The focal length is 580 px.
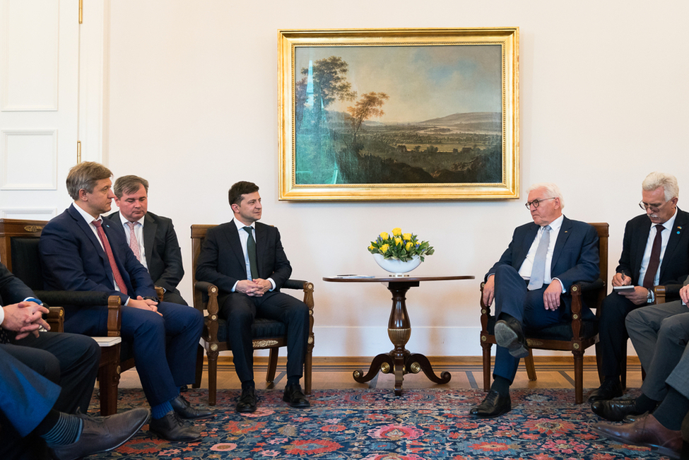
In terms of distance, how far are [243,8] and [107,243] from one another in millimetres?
2689

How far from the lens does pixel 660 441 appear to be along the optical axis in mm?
2377

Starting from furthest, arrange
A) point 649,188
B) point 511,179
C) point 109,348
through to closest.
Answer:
point 511,179 > point 649,188 > point 109,348

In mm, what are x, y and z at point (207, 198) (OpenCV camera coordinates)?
(-1171, -266, 4938)

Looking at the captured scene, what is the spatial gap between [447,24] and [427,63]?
0.37 m

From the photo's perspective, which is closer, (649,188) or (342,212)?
(649,188)

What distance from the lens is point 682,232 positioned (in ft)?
11.3

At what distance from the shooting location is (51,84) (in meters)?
4.87

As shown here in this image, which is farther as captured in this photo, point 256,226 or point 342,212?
point 342,212

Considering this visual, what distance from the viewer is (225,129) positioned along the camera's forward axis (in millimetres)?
4930

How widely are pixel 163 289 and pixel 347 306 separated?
1.75 m

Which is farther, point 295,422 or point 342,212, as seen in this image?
point 342,212

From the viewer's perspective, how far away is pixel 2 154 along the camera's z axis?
15.9 feet

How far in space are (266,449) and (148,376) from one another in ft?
2.23

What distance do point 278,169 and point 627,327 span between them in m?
2.89

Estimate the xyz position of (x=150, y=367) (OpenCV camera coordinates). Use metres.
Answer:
(-0.93, 0.66, 2.77)

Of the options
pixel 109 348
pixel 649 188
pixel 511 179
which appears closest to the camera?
pixel 109 348

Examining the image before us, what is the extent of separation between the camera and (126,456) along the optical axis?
2.45m

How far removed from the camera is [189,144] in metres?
4.94

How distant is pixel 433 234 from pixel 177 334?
2.45 m

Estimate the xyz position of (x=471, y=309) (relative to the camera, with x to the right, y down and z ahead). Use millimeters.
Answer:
(1080, 678, 4906)

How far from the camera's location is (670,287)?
3227mm

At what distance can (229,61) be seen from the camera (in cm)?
493
